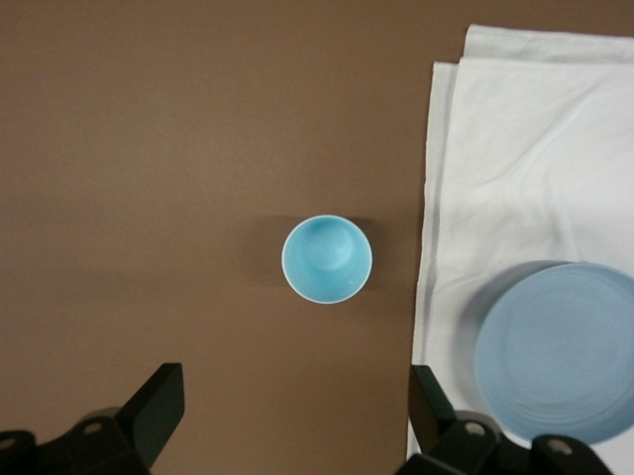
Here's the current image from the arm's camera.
does the plate at column 553, row 368 fall within 20 cm of gripper tips
Answer in JSON.
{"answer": false}

